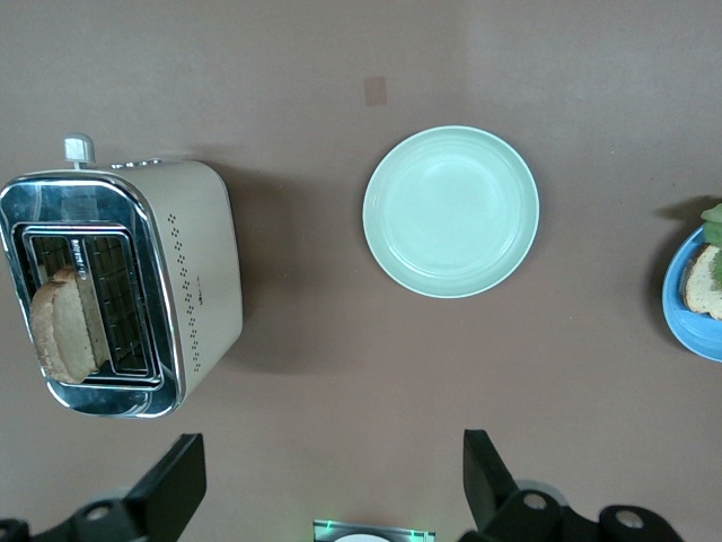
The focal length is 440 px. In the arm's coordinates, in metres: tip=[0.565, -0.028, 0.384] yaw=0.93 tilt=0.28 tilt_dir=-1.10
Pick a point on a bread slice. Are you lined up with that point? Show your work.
Bread slice: at (63, 328)
Where the gripper would land: (396, 220)
Offset right in the picture ≈ -0.282 m
Offset up in the picture ≈ -0.054 m
Picture right, in the arm's axes = (cos(yaw), sin(yaw)) = (cos(0.93), sin(0.93)) = (0.598, 0.802)
Picture up, in the arm's axes = (-sin(yaw), cos(yaw)) = (-0.802, 0.598)
Move = offset right × picture right + offset up × picture up = -0.282 × (0.598, 0.802) + (-0.054) × (-0.802, 0.598) = (-0.125, -0.258) m
Goal = tip + move = (0.565, -0.028) + (-0.125, -0.258) = (0.440, -0.286) m
Length of the move = √((-0.125)² + (-0.258)²) = 0.287 m
Lined up (within 0.02 m)? 0.287 ≥ 0.02, so no
